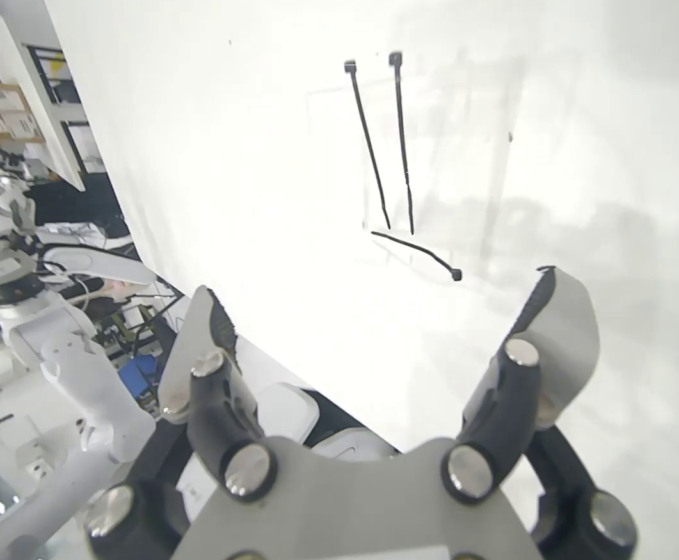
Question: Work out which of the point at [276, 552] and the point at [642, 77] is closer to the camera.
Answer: the point at [276, 552]

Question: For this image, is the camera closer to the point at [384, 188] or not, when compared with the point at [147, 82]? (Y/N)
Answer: Y

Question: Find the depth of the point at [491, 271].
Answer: 15.3 cm

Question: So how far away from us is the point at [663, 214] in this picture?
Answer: 9.2 cm

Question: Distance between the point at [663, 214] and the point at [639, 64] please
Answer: 5.6 cm

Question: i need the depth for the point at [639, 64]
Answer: 8.4 cm

